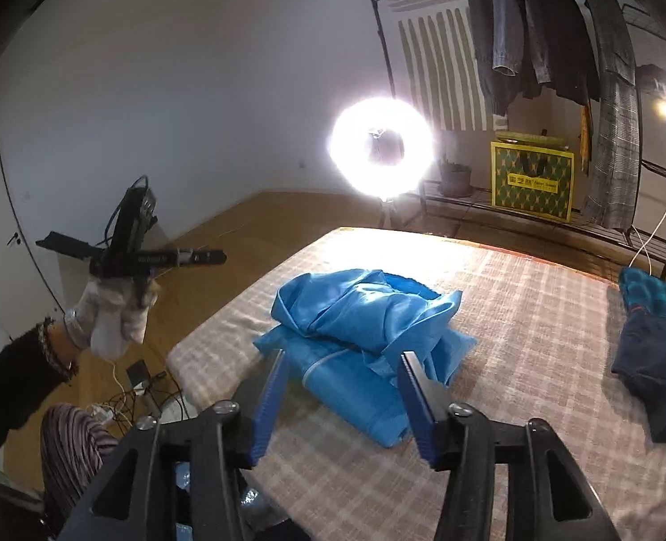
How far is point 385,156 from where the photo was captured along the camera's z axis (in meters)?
0.757

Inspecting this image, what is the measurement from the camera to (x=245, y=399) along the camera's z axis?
0.265ft

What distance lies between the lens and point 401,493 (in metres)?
0.220

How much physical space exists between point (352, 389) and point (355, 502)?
0.140 m

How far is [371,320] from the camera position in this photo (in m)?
0.349

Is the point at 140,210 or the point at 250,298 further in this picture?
the point at 250,298

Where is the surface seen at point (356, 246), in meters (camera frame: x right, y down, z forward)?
(0.058, -0.058, 0.671)

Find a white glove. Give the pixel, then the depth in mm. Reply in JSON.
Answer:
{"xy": [114, 317], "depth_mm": 242}

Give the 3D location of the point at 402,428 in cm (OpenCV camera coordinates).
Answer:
(7.8, 17.7, 26.5)

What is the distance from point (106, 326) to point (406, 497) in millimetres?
391

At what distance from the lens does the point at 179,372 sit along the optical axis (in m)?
0.456

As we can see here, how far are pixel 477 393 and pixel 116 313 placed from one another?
46.0cm

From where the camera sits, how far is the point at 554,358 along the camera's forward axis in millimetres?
300

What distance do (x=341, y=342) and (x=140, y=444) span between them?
0.338 meters

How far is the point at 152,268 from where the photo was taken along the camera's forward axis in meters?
0.254

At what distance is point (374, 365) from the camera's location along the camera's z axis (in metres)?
0.322

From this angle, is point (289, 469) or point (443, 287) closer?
point (289, 469)

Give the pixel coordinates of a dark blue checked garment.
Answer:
[652, 330]

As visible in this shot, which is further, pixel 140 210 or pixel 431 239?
pixel 431 239
